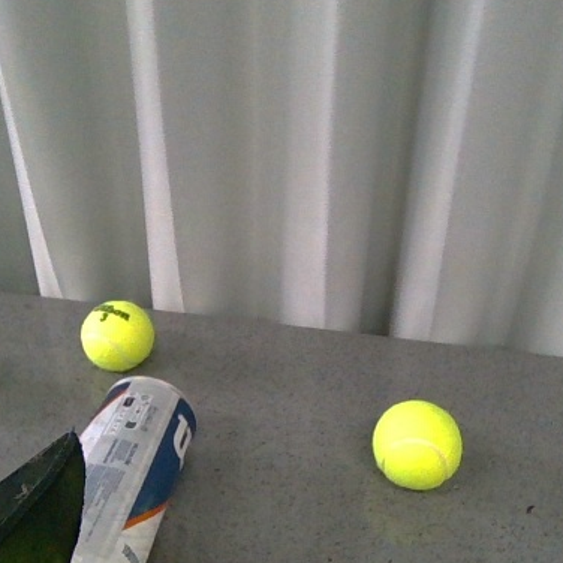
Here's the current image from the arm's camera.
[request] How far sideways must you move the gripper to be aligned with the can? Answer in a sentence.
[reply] Seen from the wrist camera, the can is offset from the fingertips by 4.1in to the left.
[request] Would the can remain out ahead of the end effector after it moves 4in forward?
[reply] Yes.
